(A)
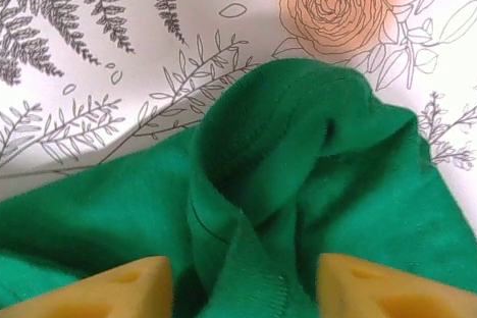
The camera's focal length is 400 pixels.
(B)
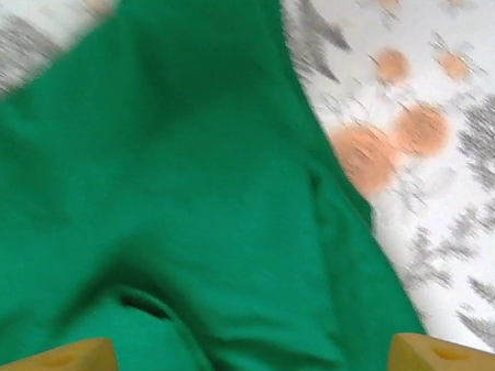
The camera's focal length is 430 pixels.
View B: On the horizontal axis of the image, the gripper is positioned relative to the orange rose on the left.
